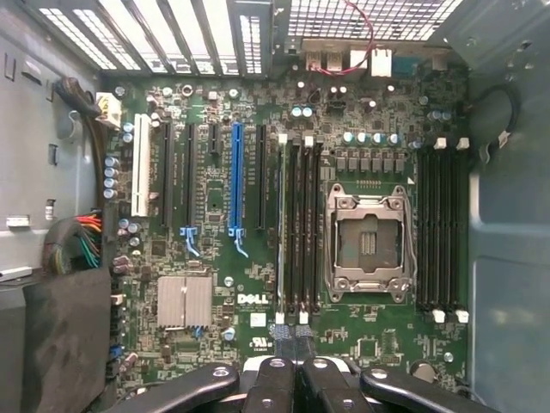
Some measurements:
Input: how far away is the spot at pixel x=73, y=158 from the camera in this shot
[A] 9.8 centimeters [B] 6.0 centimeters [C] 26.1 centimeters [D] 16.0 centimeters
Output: [C] 26.1 centimeters
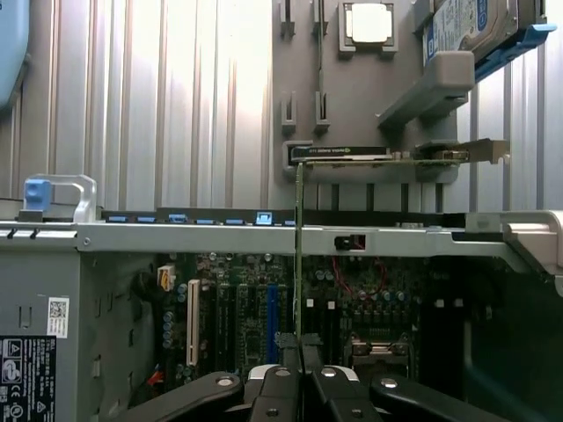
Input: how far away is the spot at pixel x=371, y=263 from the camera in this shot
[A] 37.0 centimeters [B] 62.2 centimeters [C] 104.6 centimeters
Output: [A] 37.0 centimeters
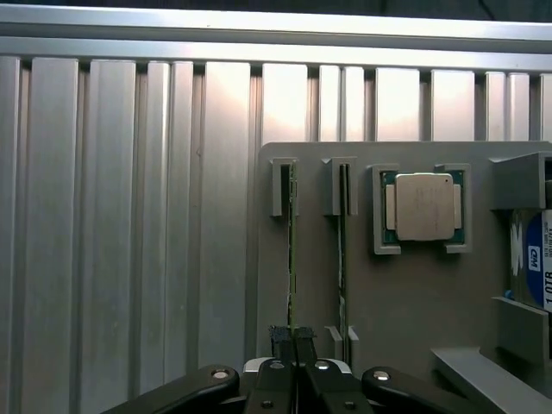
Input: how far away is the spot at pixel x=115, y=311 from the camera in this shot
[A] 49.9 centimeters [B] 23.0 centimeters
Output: [B] 23.0 centimeters
